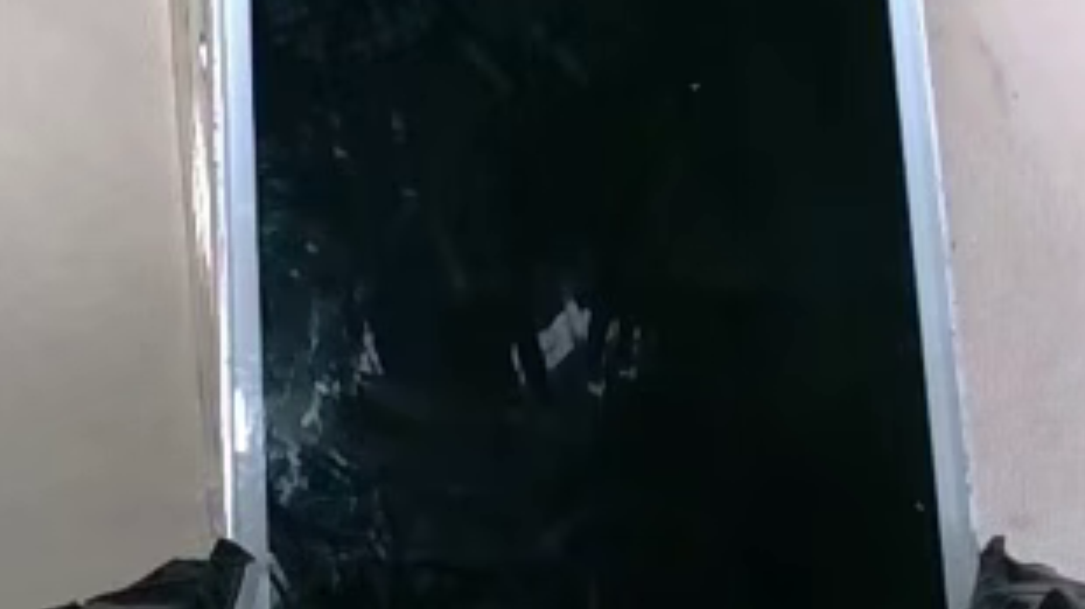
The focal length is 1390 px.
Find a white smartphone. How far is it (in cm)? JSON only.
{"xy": [589, 414], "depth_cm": 9.9}
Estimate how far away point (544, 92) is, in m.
0.10
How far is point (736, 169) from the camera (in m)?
0.10
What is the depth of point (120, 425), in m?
0.11
